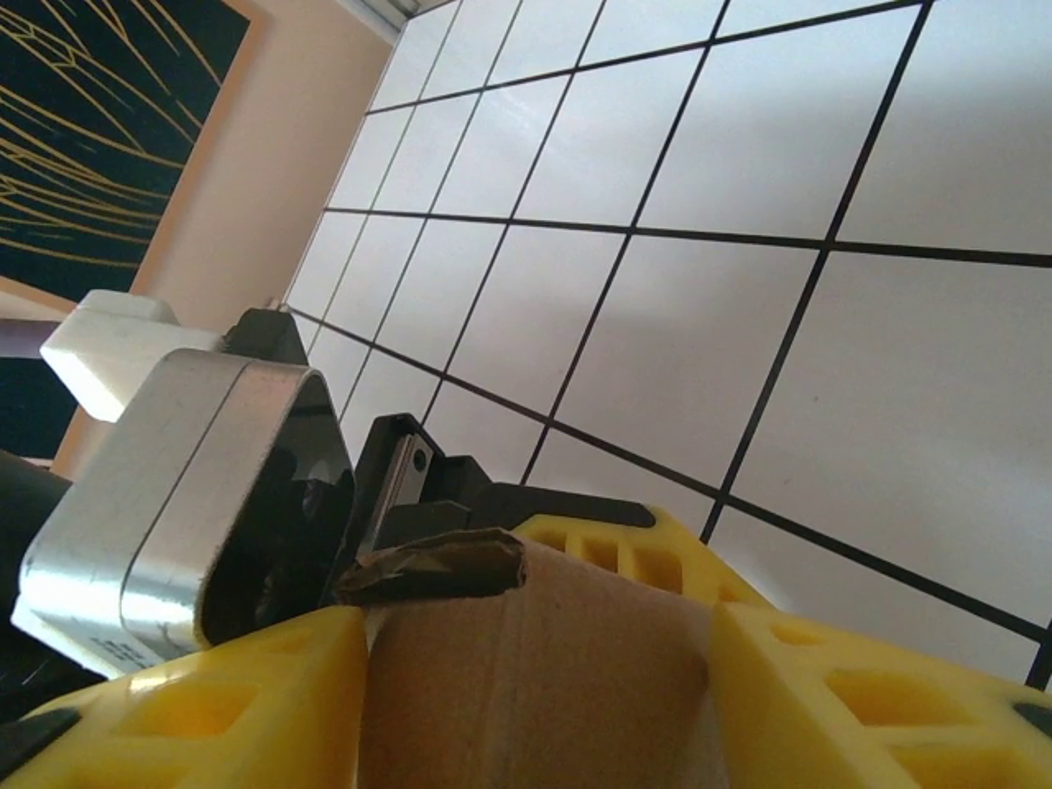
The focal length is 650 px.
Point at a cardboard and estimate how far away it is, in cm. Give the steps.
Location: (564, 678)
Edge pixels: (370, 659), (704, 659)
Size in the image = 704 - 370 = 334 px
True size ~ 4.9 cm
Depth = focal length * true size / size in the image = 650 * 4.9 / 334 = 9.5 cm
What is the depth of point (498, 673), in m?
0.085
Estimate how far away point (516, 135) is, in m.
0.413
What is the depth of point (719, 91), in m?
0.300
